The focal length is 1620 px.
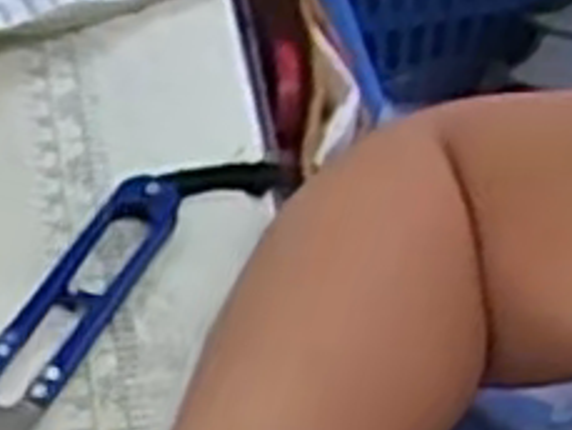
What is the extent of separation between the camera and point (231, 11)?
0.55 meters

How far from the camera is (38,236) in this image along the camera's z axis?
0.49 metres

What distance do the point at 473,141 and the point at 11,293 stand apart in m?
0.14

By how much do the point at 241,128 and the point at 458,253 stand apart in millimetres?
123

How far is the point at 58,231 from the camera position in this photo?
49.5 centimetres

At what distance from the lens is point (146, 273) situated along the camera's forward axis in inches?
18.76

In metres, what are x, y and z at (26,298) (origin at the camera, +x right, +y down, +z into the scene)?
(-0.076, 0.024, 0.472)

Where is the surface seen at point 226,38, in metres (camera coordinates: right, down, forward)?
(-0.020, -0.059, 0.542)

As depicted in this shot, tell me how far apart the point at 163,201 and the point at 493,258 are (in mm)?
120

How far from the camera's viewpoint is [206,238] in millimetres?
487

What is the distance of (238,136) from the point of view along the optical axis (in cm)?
51.1

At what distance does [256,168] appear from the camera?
500mm

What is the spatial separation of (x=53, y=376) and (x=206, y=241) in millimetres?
64

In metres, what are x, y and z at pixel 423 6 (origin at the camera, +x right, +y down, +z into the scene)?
(0.095, -0.145, 1.128)

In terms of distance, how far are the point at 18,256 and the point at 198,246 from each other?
54 mm

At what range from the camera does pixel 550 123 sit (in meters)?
0.43

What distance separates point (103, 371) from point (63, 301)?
0.085 feet

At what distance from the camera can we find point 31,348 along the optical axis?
0.46 m
